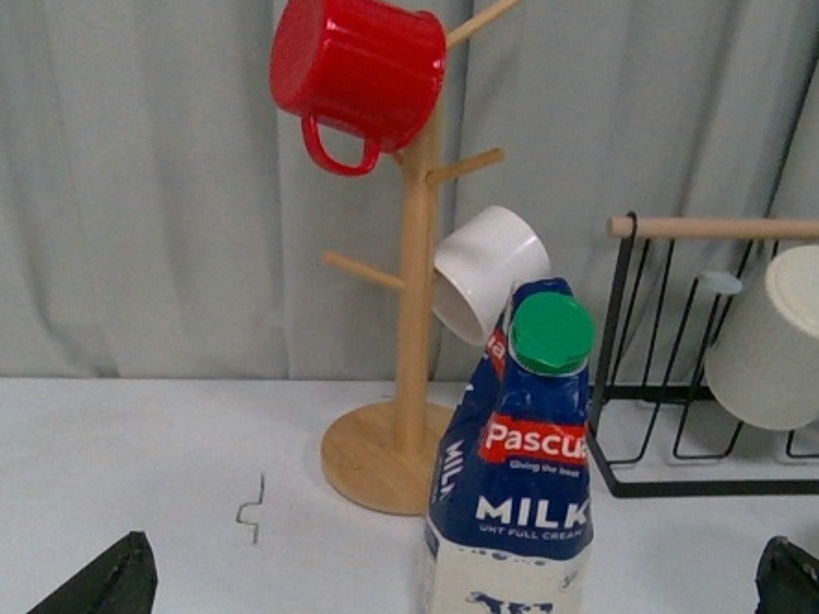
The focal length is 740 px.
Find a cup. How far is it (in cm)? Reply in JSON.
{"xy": [357, 65], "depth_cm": 35.9}
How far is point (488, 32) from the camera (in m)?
0.456
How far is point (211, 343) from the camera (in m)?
0.608
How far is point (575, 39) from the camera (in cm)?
46.3
